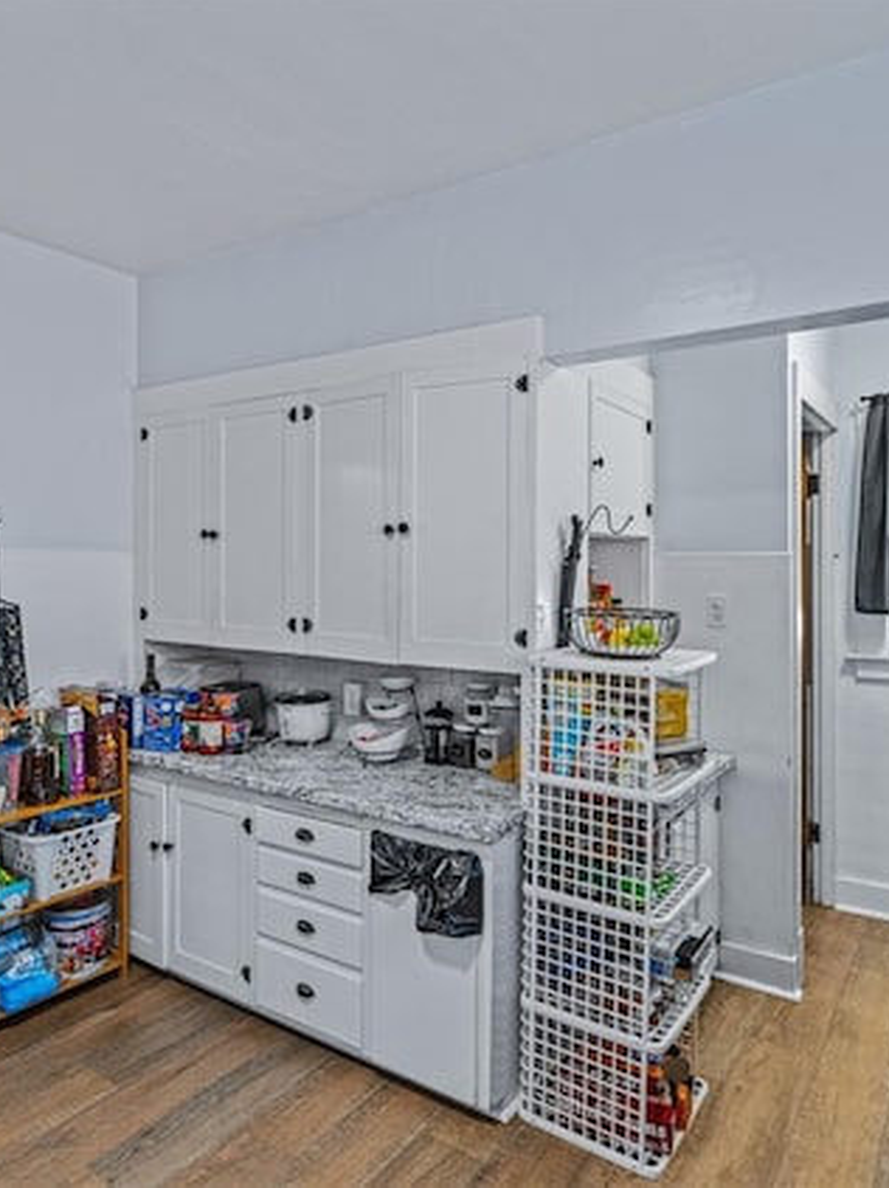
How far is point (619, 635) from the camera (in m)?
2.326
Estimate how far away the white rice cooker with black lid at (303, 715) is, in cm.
320.7
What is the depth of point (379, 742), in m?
2.920
